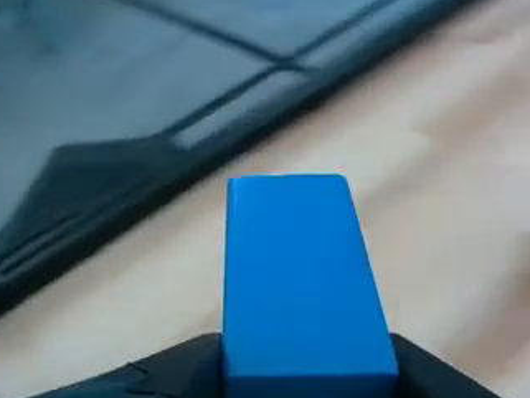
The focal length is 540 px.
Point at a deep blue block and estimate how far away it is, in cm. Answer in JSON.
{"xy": [312, 370], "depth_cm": 8.8}
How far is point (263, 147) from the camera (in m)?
0.385
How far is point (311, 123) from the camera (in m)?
0.393
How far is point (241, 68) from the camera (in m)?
2.236
